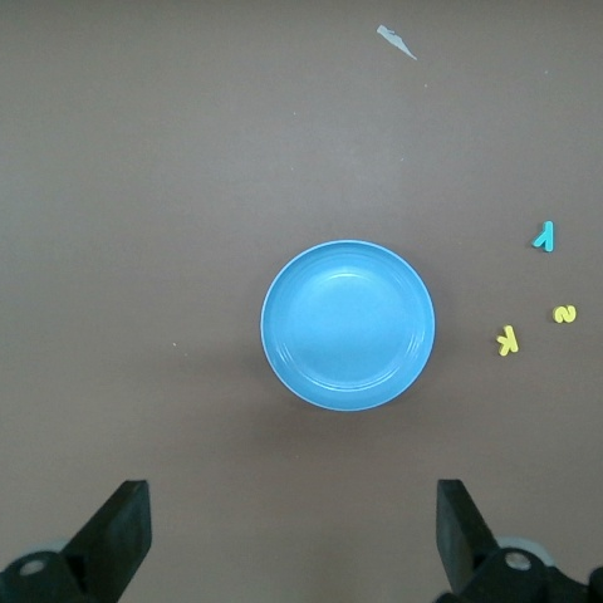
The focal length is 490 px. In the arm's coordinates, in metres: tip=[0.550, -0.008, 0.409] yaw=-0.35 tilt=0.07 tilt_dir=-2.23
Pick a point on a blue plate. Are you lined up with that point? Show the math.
Blue plate: pixel (347, 324)
Where the gripper would land: (324, 304)
Offset right in the picture ~ 0.026 m
Offset up in the picture ~ -0.024 m
Picture right, in the arm's axes = (cos(yaw), sin(yaw)) = (cos(-0.35), sin(-0.35)) = (0.939, -0.343)
Picture up, in the arm's axes = (-sin(yaw), cos(yaw)) = (0.343, 0.939)
Move = offset right * picture right + offset up * picture up = 0.026 * (0.939, -0.343) + (-0.024) * (0.343, 0.939) = (0.016, -0.031) m
Target = tip + move = (0.550, -0.008) + (0.016, -0.031) = (0.566, -0.039) m
Length of the move = sqrt(0.016**2 + (-0.031)**2) = 0.035 m
Lined up (within 0.02 m)? 0.035 >= 0.02, so no
